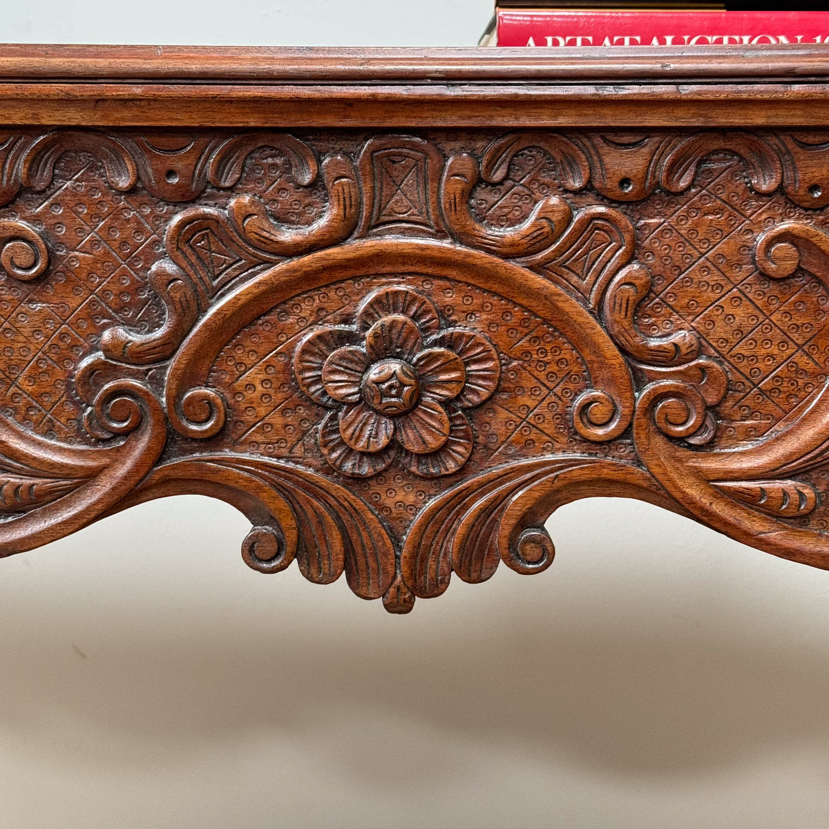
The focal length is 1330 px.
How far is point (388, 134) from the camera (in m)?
0.503
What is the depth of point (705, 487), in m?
0.525
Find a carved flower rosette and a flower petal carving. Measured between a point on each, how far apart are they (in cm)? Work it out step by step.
Carved flower rosette: pixel (397, 387), depth ≈ 51.6 cm
Flower petal carving: pixel (399, 308), depth ≈ 51.7 cm
Offset across the image ≈ 3.1 cm
Depth offset = 51.7 − 51.6 = 0.1 cm
Total distance = √(offset across the image² + depth offset²) = √(3.1² + 0.1²) = 3.1 cm
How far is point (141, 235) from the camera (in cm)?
51.0
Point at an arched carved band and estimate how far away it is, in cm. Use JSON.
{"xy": [394, 262], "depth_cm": 51.5}
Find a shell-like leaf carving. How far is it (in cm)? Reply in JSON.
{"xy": [772, 496], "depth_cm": 52.4}
